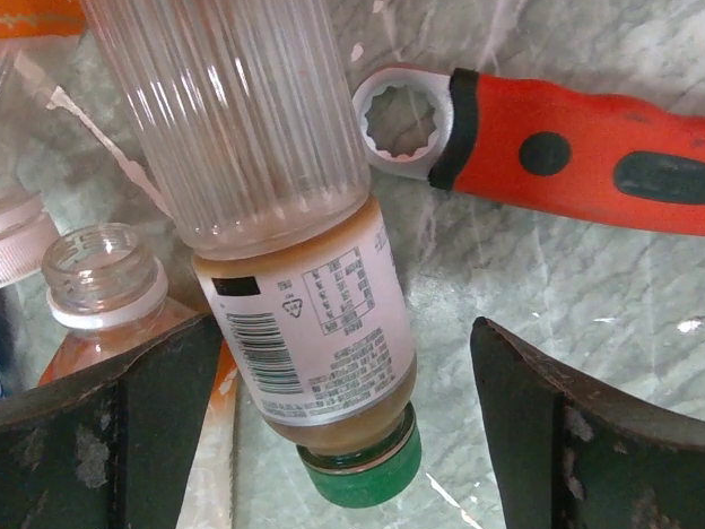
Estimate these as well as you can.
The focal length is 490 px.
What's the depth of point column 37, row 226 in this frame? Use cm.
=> approx. 13.1 cm
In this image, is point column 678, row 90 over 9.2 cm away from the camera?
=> yes
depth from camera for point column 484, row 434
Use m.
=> approx. 0.195 m
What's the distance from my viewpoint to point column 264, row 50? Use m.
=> approx. 0.102 m
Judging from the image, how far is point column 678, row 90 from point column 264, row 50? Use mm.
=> approx. 119 mm
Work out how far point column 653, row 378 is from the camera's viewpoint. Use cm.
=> approx. 17.9 cm
